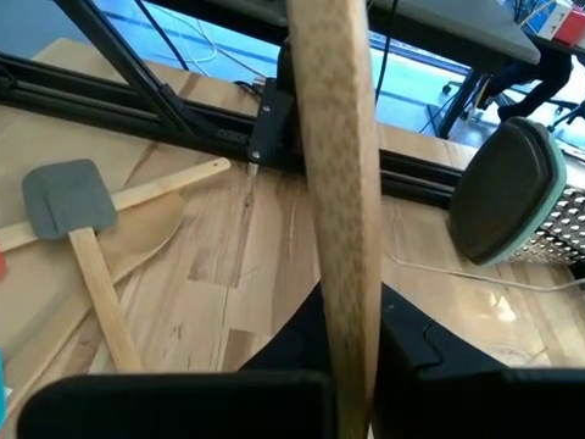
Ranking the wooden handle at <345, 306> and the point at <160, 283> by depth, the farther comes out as the point at <160, 283>.
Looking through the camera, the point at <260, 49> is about 2697 millimetres away.
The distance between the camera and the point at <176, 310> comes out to 321 millimetres.
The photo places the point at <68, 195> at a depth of 348 millimetres.
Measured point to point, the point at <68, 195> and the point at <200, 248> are 120 millimetres apart.
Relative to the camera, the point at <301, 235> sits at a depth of 413 millimetres.
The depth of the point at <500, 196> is 391 millimetres.
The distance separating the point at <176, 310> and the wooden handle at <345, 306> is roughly 280 millimetres.
